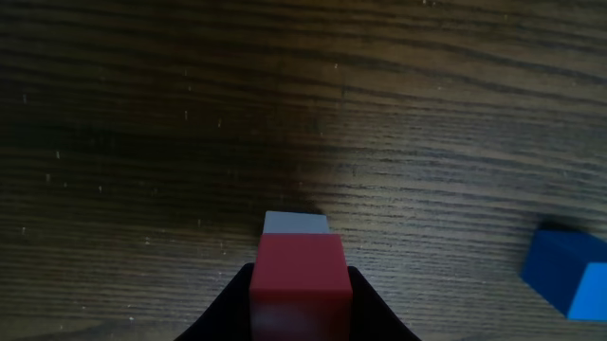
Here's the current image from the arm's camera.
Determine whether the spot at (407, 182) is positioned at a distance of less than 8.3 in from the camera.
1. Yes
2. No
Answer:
1
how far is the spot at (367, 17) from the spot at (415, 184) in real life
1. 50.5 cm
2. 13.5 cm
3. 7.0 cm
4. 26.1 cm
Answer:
3
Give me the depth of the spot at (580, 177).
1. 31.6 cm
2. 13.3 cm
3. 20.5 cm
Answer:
2
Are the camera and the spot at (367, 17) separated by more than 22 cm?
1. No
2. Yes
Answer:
1
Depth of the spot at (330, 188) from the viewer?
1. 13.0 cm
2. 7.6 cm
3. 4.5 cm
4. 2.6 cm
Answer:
1
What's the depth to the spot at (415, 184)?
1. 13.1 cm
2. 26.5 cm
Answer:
1
